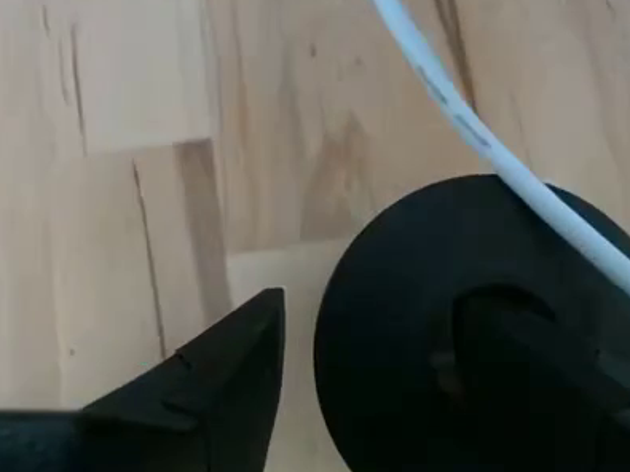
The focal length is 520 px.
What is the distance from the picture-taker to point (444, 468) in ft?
0.304

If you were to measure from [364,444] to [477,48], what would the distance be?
102mm

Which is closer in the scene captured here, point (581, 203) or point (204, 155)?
point (581, 203)

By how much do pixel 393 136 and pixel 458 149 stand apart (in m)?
0.017

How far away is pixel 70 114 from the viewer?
135 millimetres

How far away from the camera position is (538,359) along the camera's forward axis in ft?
0.235

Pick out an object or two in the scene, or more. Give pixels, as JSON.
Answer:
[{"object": "white cord", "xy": [429, 80]}]

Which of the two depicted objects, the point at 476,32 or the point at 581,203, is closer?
the point at 581,203

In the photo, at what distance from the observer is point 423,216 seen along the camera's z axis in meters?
0.103

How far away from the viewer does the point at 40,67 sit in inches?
5.38

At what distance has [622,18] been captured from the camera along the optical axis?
0.134 metres

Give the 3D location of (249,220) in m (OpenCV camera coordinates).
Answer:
(-0.016, -0.004, 0.131)

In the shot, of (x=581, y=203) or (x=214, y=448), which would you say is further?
(x=581, y=203)

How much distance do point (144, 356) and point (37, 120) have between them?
0.067 metres

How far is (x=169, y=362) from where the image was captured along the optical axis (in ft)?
0.231

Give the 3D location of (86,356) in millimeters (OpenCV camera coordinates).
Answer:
(-56, 29, 128)

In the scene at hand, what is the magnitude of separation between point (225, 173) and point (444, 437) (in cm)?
8.0

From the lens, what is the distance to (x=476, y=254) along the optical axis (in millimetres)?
100
